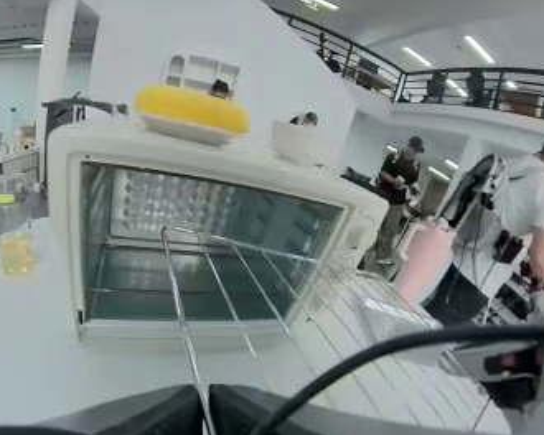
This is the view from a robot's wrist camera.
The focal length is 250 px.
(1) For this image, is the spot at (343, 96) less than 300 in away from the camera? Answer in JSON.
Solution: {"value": true}
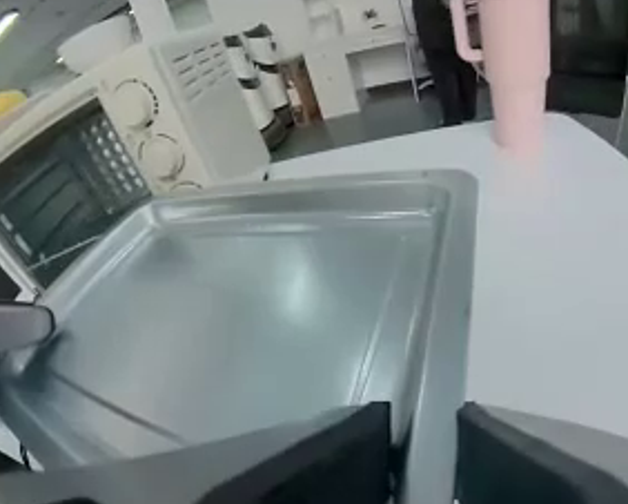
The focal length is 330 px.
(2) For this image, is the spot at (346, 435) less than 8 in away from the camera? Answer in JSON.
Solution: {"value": true}
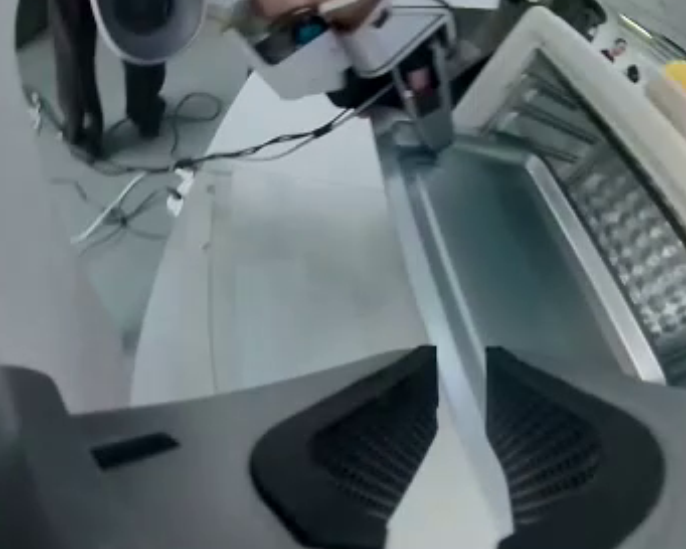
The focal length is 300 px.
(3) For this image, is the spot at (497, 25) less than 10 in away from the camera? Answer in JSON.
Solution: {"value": false}
